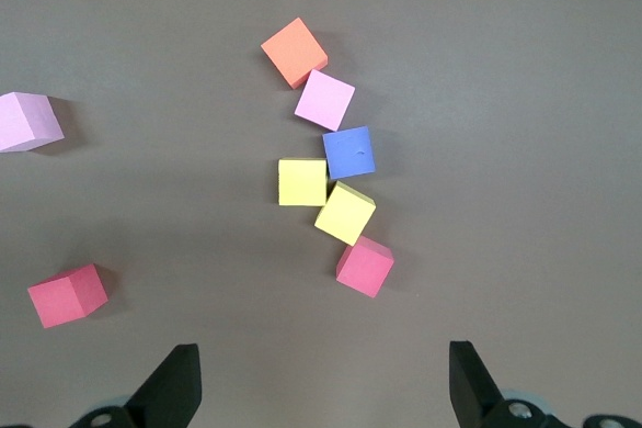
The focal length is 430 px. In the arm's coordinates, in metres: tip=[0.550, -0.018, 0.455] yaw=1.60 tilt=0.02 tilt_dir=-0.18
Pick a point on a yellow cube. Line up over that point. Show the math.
Yellow cube: pixel (346, 211)
Where the gripper would land: (343, 199)
Error right in the image: about 0.005 m
Error up in the image: about -0.015 m
Image right, in the arm's axes = (cos(yaw), sin(yaw)) = (cos(1.60), sin(1.60)) = (-0.029, 1.000)
Image up, in the arm's axes = (-sin(yaw), cos(yaw)) = (-1.000, -0.029)
Move = error right * image right + error up * image up = 0.005 * (-0.029, 1.000) + (-0.015) * (-1.000, -0.029) = (0.015, 0.005) m
New position = tip + move = (0.550, -0.018) + (0.015, 0.005) = (0.565, -0.013) m
Length of the move = sqrt(0.015^2 + 0.005^2) = 0.016 m
Lined up before the move (within 0.02 m)? 0.016 < 0.02, so yes
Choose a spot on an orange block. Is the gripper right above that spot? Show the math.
Orange block: pixel (293, 48)
Where the gripper would land: (343, 199)
Error right in the image: about -0.060 m
Error up in the image: about 0.191 m
Image right, in the arm's axes = (cos(yaw), sin(yaw)) = (cos(1.60), sin(1.60)) = (-0.029, 1.000)
Image up, in the arm's axes = (-sin(yaw), cos(yaw)) = (-1.000, -0.029)
Move = error right * image right + error up * image up = -0.060 * (-0.029, 1.000) + 0.191 * (-1.000, -0.029) = (-0.189, -0.066) m
New position = tip + move = (0.550, -0.018) + (-0.189, -0.066) = (0.361, -0.084) m
Length of the move = sqrt((-0.189)^2 + (-0.066)^2) = 0.200 m
Lined up (within 0.02 m)? 0.200 >= 0.02, so no
